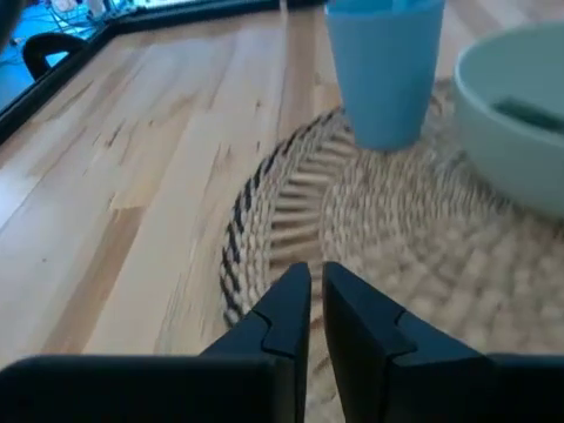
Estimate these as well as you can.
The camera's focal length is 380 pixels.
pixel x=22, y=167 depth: 39.6 cm
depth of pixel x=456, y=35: 45.9 cm
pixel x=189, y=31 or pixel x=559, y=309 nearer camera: pixel x=559, y=309
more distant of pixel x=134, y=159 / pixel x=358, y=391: pixel x=134, y=159
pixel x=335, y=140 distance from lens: 33.6 cm
